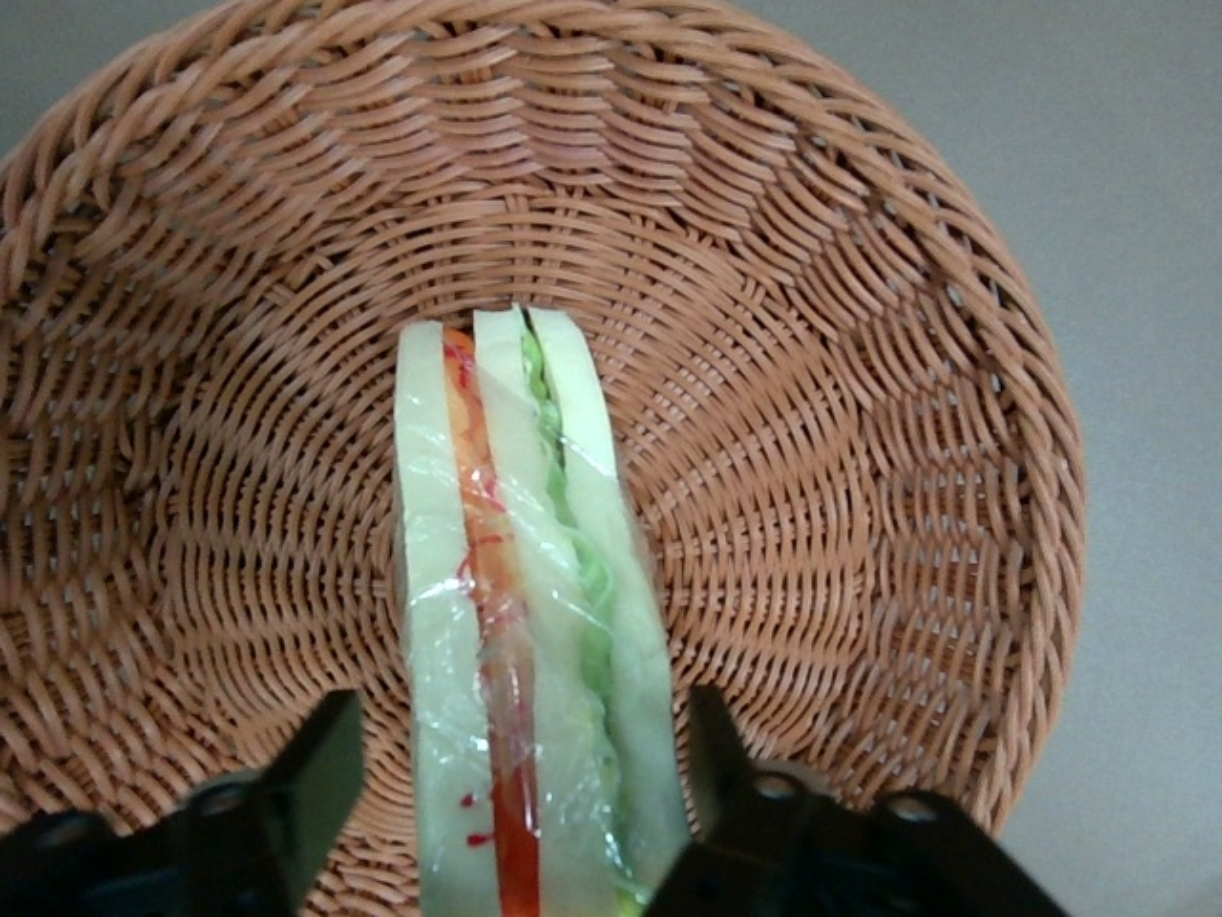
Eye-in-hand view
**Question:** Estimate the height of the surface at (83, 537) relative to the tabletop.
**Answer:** It's 2.5 centimetres up.

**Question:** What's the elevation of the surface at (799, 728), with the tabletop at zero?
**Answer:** It's 1.6 centimetres up.

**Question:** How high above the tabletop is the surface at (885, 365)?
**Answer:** Its height is 2.6 centimetres.

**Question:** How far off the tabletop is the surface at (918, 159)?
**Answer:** It's 5.4 centimetres up.

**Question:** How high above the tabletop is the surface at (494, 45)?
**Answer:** It's 4.4 centimetres up.

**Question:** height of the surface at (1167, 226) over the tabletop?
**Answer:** It's 0.0 centimetres up.

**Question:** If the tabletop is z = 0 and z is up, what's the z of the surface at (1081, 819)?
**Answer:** Its height is 0.0 centimetres.

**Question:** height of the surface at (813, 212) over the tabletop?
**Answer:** Its height is 3.6 centimetres.

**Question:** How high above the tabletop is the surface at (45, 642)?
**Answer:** It's 3.6 centimetres up.

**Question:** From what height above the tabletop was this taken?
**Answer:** It's 22.6 centimetres up.

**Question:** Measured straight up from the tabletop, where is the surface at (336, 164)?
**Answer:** Its height is 2.7 centimetres.

